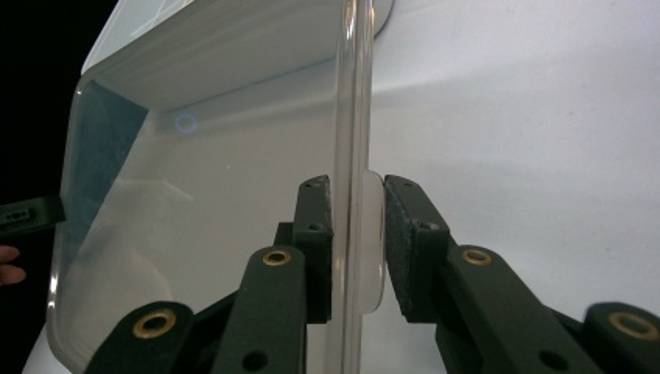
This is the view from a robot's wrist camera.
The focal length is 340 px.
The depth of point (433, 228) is 0.074 m.
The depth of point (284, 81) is 0.243 m.
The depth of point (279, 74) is 0.244 m.
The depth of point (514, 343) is 0.050 m.
